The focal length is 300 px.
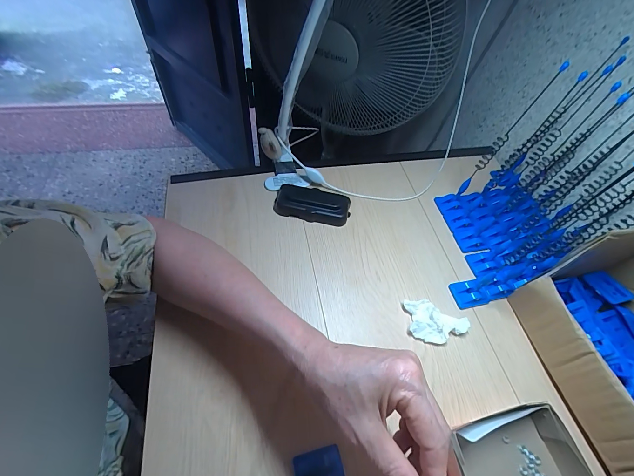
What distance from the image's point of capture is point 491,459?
0.970 feet

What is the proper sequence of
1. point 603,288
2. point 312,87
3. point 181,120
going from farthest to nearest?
1. point 181,120
2. point 312,87
3. point 603,288

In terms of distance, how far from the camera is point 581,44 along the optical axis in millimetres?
416

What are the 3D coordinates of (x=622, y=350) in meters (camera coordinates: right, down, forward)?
(0.345, 0.128, 0.337)

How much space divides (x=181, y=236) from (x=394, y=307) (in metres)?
0.26

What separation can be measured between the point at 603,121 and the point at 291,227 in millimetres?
425

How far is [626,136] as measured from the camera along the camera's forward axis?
1.196 feet

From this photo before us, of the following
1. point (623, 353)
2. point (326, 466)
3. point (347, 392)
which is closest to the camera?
point (347, 392)

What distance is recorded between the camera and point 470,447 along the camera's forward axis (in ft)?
0.98

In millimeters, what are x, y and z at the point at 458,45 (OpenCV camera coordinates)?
(249, -339, 525)

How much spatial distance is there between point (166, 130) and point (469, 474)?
1740mm

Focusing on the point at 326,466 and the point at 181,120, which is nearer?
the point at 326,466

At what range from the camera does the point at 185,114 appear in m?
1.40

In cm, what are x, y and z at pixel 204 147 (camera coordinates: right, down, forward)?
(-54.6, -43.6, 144.1)

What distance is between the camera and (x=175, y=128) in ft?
5.01

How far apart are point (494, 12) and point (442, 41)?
0.344 ft

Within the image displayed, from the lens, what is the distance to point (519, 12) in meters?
0.51

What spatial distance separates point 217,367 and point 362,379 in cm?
18.8

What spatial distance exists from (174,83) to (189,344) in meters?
1.32

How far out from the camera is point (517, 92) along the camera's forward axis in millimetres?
517

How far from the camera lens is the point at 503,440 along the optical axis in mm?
304

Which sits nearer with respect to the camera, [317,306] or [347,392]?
[347,392]

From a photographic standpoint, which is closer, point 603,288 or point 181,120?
point 603,288
